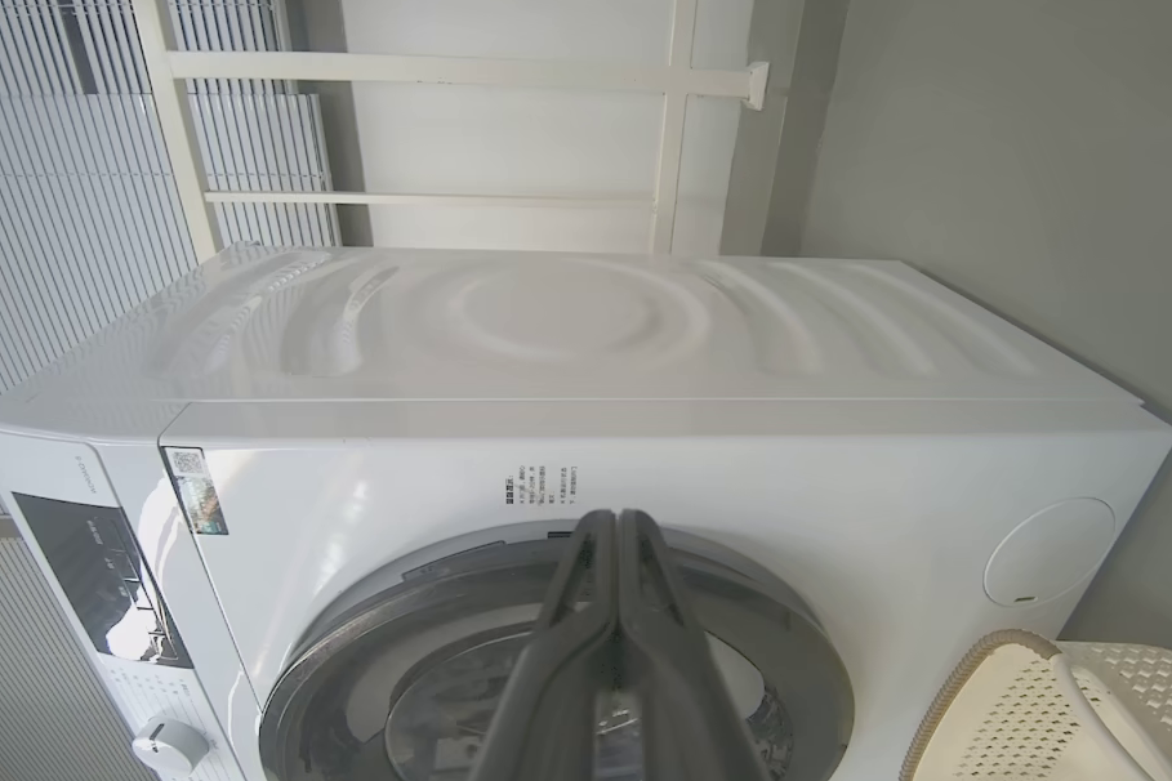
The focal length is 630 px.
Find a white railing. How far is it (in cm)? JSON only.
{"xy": [672, 80], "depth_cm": 112.3}
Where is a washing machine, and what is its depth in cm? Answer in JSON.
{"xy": [306, 463], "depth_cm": 39.3}
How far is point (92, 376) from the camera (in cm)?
44.5
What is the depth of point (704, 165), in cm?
128.5
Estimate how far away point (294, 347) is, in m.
0.49
